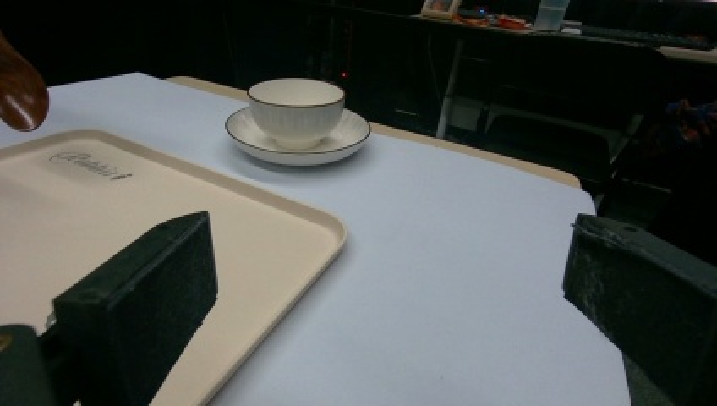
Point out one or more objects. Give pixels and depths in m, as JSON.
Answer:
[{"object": "spoon bowl", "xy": [19, 90], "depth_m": 0.314}]

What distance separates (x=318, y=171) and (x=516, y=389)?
0.291 meters

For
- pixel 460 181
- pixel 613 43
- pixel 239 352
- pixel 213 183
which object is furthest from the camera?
pixel 613 43

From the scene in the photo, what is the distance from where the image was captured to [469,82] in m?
1.659

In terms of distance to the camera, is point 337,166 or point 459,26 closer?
point 337,166

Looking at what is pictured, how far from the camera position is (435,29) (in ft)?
3.598

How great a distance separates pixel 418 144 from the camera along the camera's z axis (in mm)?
521

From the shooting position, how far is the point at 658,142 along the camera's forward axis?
4.824 feet

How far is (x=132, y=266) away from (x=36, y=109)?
1.193 ft

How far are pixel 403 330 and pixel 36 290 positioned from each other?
249 millimetres

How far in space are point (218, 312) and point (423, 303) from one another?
14.3 cm

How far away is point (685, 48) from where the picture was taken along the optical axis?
1.099 meters

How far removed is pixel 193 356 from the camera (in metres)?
0.215

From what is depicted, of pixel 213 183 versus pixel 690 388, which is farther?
pixel 213 183

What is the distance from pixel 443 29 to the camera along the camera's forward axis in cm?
108.3

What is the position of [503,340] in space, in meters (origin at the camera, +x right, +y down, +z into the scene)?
(0.098, 0.093, 0.247)

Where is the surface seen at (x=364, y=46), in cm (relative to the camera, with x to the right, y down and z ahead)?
(3.5, -84.7, 199.5)

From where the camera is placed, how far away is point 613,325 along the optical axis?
0.261 ft
